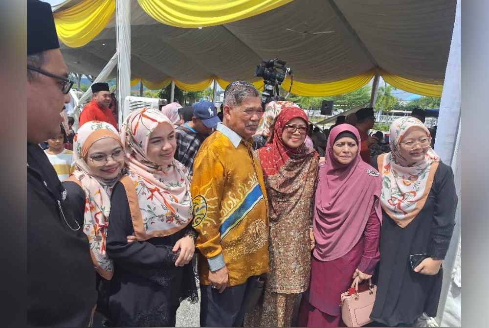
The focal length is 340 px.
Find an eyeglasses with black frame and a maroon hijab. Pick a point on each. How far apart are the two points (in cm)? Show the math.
Eyeglasses with black frame: at (64, 80), depth ≈ 96.9 cm
Maroon hijab: at (343, 200), depth ≈ 151.7 cm
Offset in the image plane ≈ 102.5 cm
Depth offset = 151.7 − 96.9 = 54.8 cm
Total distance = √(offset in the image plane² + depth offset²) = √(102.5² + 54.8²) = 116.2 cm
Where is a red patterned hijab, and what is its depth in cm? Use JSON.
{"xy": [287, 167], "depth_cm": 157.1}
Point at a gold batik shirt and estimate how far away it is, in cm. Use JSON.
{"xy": [229, 207], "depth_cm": 139.8}
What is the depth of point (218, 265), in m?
1.364
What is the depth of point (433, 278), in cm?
154.8
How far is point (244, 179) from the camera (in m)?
1.415
